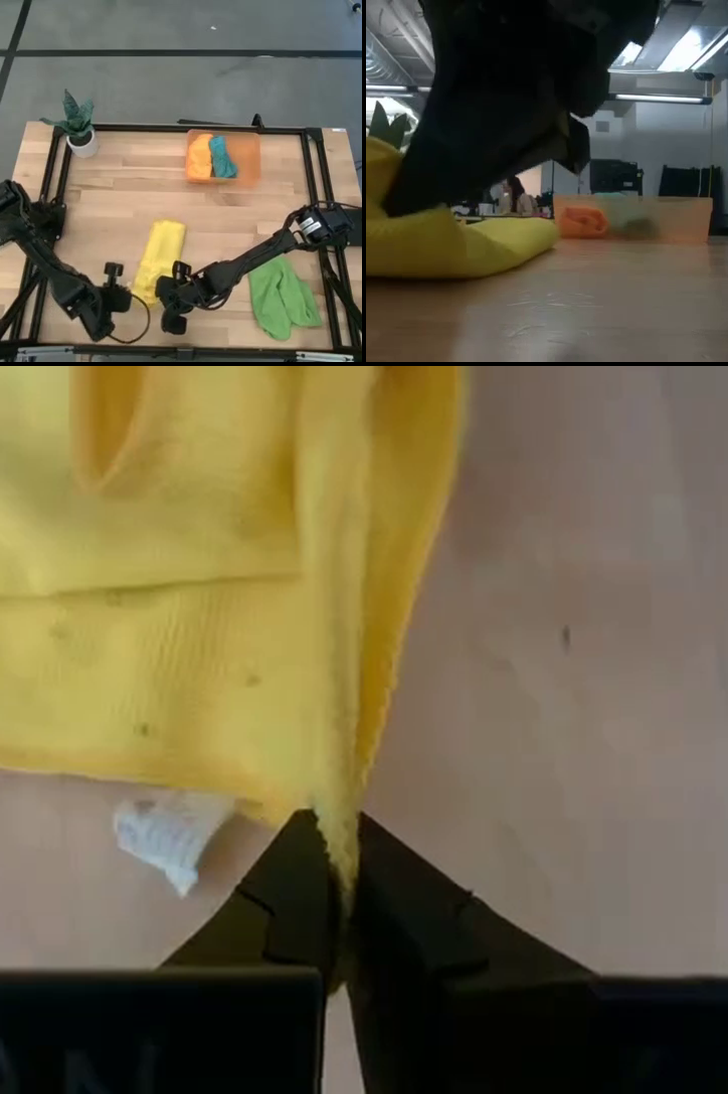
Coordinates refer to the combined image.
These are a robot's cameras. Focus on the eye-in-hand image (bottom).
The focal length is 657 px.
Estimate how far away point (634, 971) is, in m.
0.128
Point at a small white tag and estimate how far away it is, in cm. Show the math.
Position in the image: (173, 832)
Endpoints: (122, 803), (206, 848)
Apparent span = √((206 - 122)² + (848 - 803)²) = 95 px
True span ≈ 2.2 cm
Distance = focal length · true span / apparent span = 657 · 2.2 / 95 = 15.2 cm
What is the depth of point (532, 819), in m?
0.135
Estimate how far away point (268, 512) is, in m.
0.142
